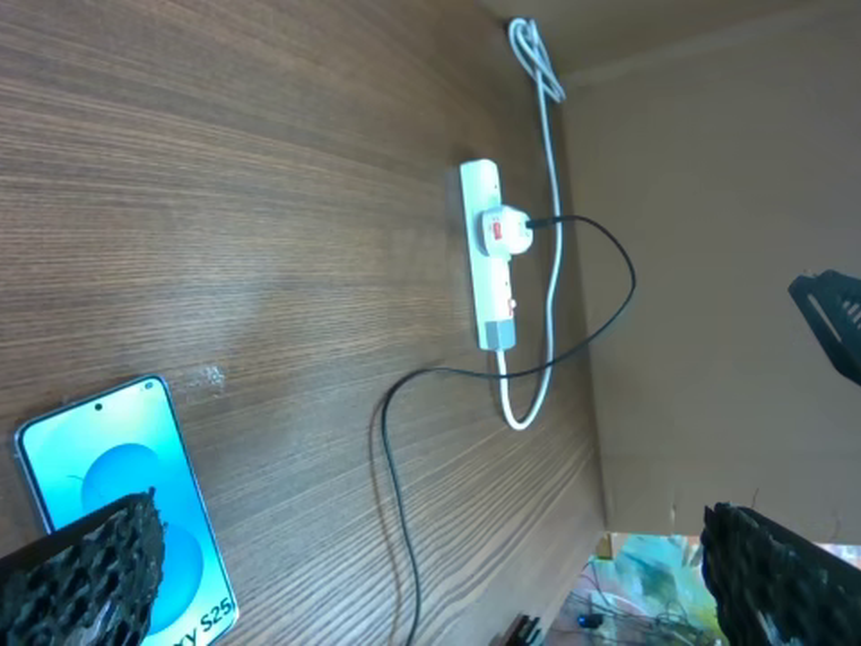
(1) For alignment with the phone, would you move the gripper left or right?
Solution: Left
(2) Depth estimate for the phone, please.
Solution: Approximately 10.2 in
